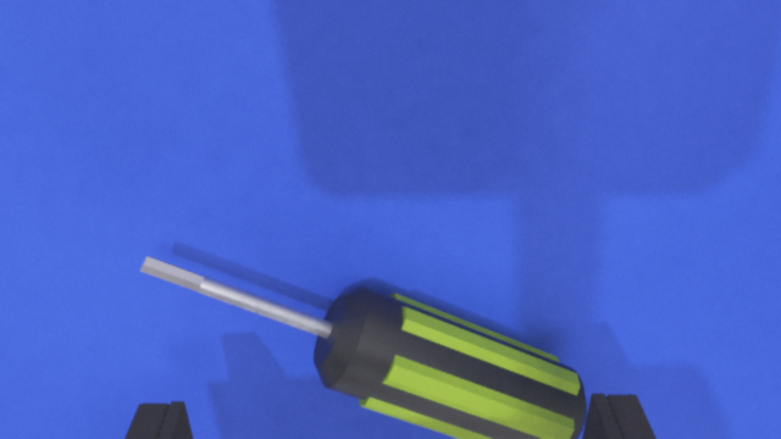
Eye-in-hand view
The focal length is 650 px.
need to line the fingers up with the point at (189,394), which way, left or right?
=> left
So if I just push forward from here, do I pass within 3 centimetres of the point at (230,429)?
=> no
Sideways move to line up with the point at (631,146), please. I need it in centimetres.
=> right by 4.3 centimetres
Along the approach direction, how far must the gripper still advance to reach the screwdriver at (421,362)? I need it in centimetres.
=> 1.2 centimetres
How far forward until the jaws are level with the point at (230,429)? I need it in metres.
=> 0.029 metres
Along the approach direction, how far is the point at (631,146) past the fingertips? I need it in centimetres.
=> 3.1 centimetres
